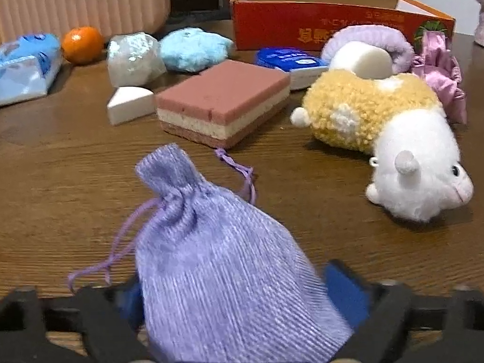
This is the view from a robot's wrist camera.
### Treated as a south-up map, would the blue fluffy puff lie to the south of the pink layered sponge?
Yes.

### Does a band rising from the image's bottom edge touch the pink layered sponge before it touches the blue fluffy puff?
Yes.

